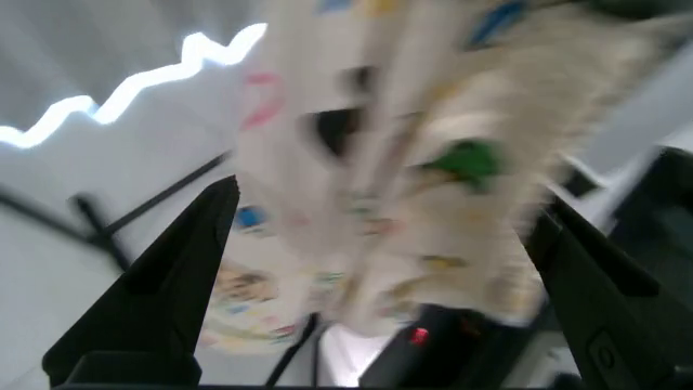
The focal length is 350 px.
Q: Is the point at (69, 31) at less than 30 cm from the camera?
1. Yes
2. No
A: 2. No
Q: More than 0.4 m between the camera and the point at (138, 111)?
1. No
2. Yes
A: 2. Yes
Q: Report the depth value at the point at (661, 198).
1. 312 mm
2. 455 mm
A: 2. 455 mm
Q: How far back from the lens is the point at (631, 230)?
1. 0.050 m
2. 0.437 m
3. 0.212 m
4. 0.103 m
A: 2. 0.437 m
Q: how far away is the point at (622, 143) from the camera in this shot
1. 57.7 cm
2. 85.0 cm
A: 2. 85.0 cm
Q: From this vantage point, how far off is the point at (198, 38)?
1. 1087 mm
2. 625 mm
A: 1. 1087 mm
